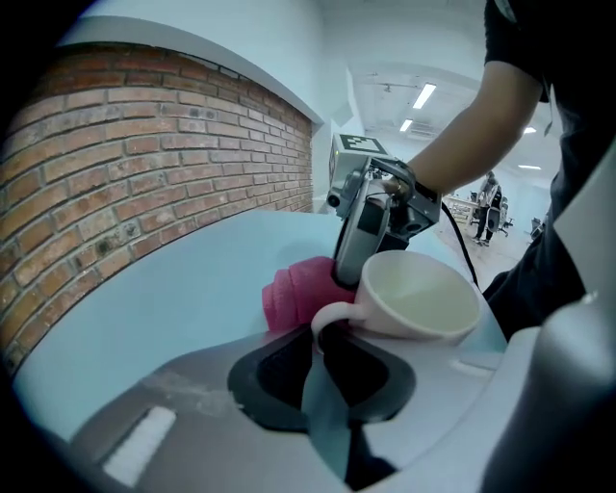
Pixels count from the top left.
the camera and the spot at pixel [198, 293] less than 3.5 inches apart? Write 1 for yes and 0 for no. 0
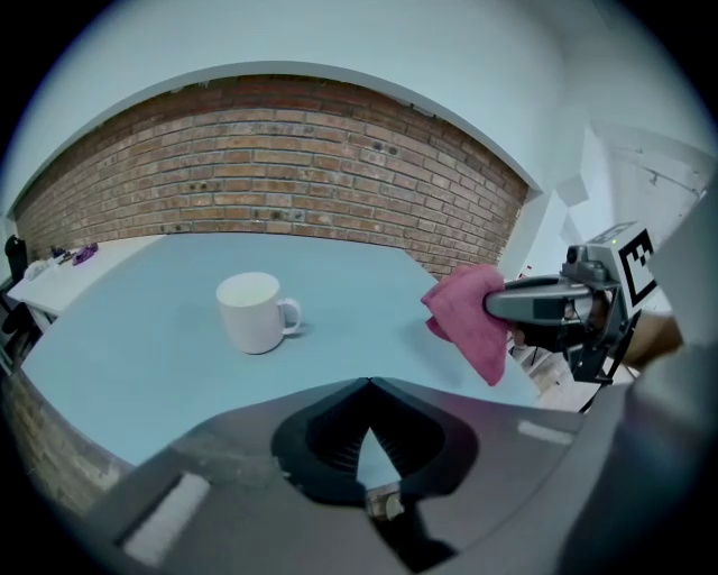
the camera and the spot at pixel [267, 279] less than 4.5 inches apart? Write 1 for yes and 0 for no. 0
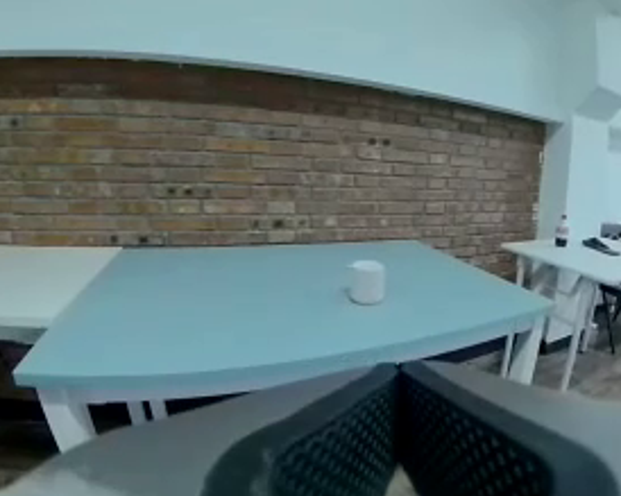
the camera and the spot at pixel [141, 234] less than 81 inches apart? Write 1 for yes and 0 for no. 1
